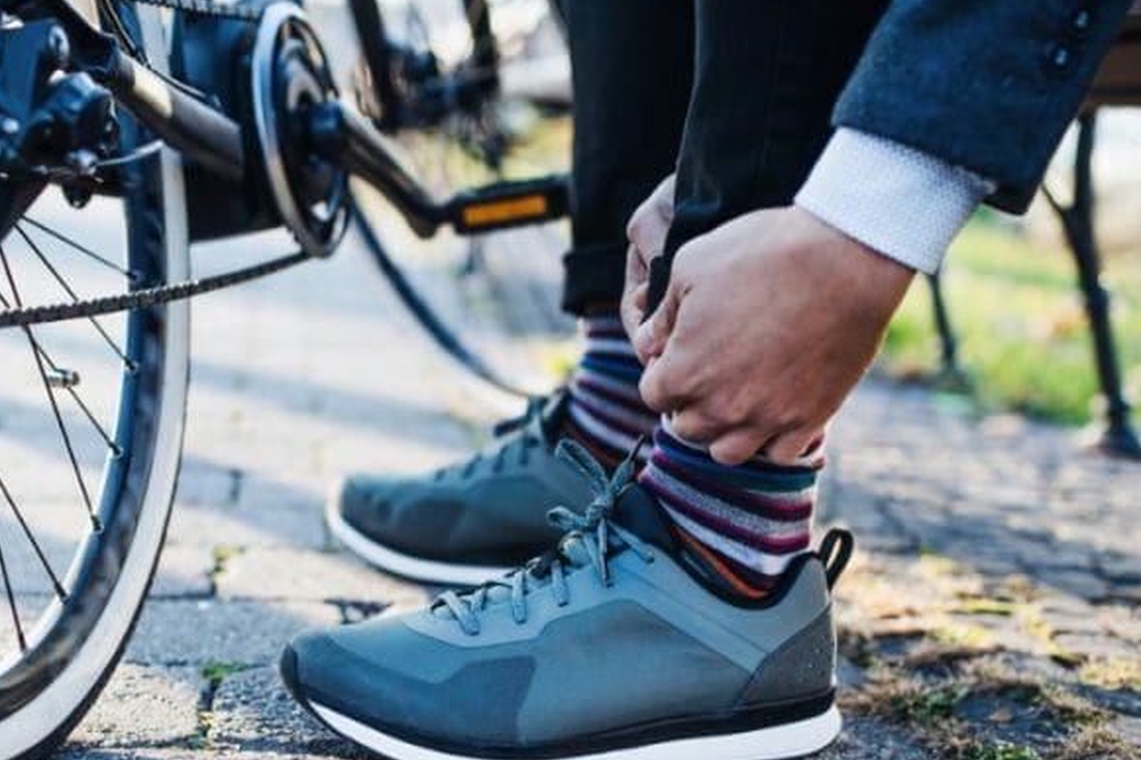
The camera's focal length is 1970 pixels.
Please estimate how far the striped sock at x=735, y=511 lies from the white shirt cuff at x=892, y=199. 24.5 cm
